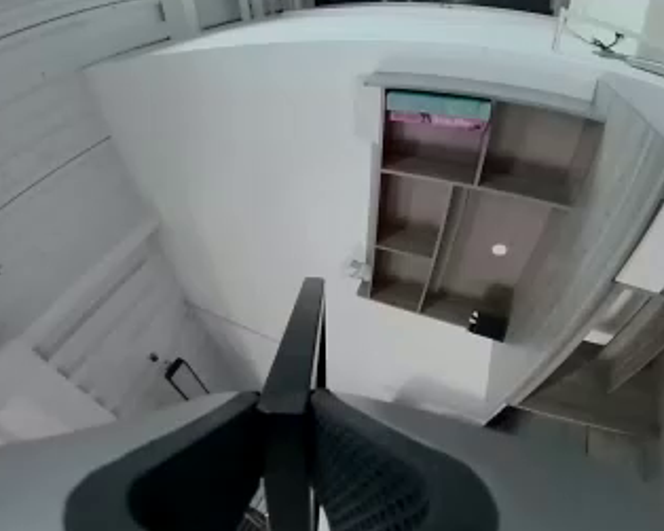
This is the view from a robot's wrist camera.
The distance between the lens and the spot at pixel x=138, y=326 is 2.078 metres.
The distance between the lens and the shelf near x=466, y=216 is 1.045 metres.
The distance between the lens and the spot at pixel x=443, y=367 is 1.662 metres.
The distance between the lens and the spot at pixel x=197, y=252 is 1.909 metres.
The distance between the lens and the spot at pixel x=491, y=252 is 1.098 metres.
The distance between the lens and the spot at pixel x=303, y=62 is 0.866 metres.
